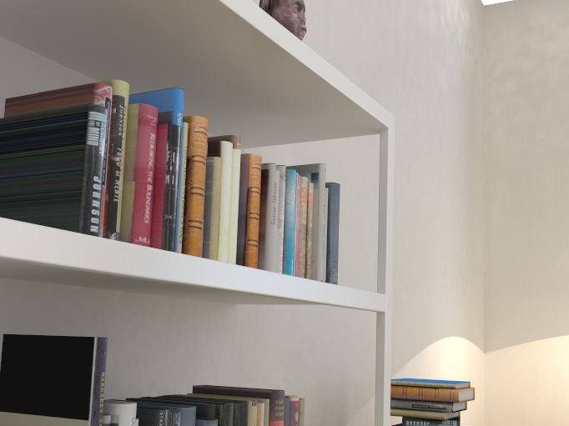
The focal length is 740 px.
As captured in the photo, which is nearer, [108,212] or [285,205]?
[108,212]

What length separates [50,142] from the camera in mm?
1028

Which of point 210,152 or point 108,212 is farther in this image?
point 210,152

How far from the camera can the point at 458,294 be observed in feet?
13.1

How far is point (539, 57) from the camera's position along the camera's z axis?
181 inches

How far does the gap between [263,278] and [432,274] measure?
2.46 metres

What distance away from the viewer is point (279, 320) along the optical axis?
226 centimetres

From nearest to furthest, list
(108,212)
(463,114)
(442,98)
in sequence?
(108,212) → (442,98) → (463,114)

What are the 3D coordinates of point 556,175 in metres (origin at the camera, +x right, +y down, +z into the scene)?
(1.64, -0.23, 4.42)

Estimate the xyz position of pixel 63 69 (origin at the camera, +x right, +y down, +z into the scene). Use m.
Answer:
(-0.45, -0.29, 1.53)

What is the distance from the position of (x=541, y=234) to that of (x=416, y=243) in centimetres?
134

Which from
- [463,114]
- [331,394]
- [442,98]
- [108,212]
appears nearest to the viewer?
[108,212]

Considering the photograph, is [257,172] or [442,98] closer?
[257,172]

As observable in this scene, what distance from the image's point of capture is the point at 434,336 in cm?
360

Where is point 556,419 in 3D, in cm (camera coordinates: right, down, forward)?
(157, 119, 418)

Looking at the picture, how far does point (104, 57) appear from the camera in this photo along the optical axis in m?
1.48

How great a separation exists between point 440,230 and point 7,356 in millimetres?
2942

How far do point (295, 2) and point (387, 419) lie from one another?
3.37 ft

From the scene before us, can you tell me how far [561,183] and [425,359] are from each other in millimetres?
1615

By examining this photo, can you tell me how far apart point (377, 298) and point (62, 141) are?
949mm

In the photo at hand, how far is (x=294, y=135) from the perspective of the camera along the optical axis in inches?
77.6

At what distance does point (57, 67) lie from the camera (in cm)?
152

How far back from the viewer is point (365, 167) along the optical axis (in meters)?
2.92
